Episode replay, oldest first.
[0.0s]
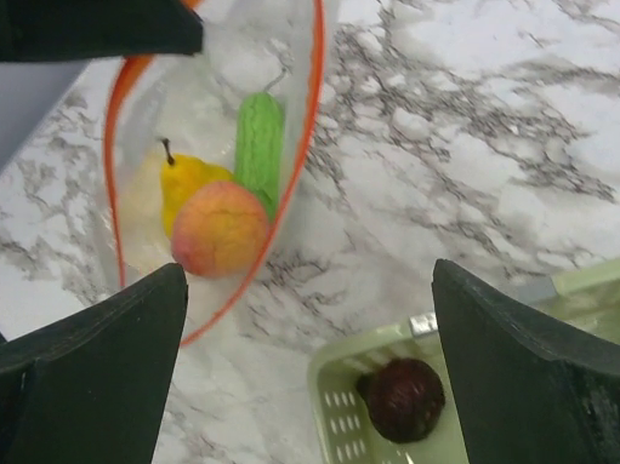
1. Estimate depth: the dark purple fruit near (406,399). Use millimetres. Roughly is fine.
284
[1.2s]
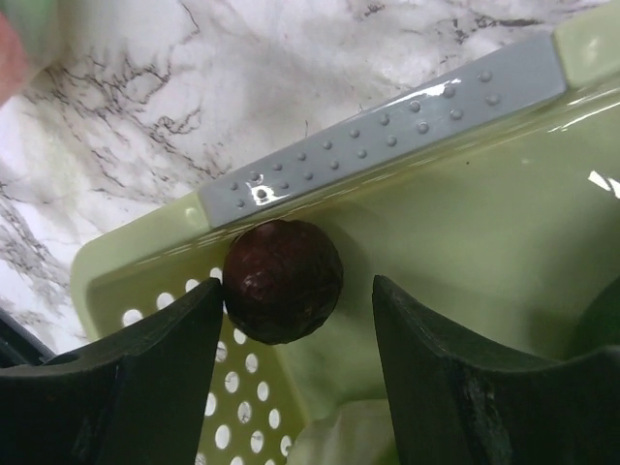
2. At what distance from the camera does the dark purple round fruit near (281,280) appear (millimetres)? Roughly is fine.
118
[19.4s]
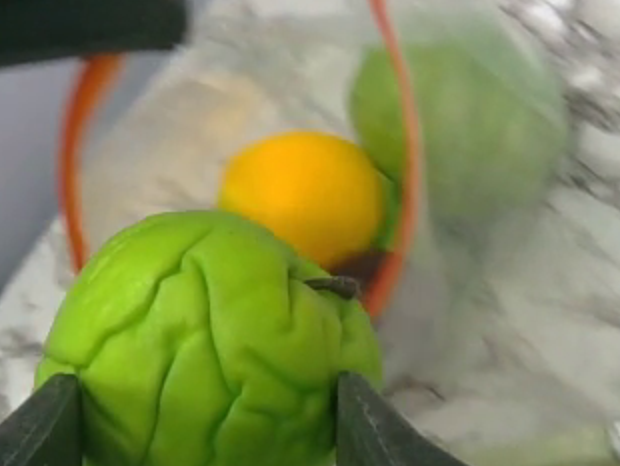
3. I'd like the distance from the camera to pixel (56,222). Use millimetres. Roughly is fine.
651
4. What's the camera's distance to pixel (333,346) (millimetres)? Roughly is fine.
146
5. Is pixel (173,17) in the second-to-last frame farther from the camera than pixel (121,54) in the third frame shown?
no
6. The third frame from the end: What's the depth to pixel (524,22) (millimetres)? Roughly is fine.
397
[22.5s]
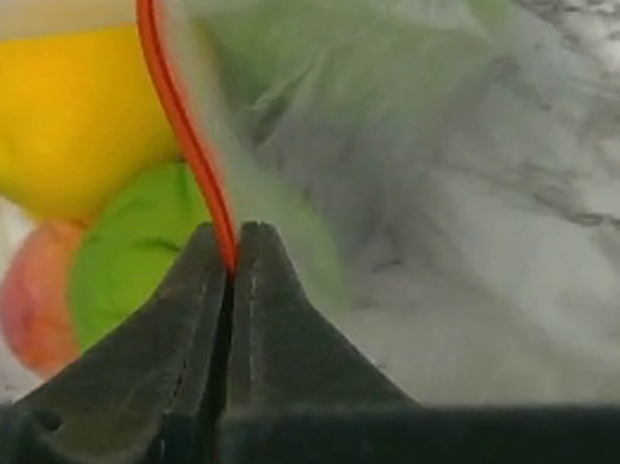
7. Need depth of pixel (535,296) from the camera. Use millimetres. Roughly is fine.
298
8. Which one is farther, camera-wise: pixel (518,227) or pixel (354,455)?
pixel (518,227)
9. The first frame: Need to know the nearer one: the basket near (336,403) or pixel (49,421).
pixel (49,421)
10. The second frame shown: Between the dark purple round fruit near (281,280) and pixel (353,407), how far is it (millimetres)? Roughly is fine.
69
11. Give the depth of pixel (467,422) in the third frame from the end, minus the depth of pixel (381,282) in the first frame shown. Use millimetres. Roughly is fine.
-307
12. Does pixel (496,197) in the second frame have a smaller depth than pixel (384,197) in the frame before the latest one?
yes
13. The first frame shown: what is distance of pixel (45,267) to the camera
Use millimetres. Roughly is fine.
479
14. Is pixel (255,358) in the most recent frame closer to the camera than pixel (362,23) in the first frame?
yes
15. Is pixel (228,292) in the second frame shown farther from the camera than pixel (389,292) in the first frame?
no
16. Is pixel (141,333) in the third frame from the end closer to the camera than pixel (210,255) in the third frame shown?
yes
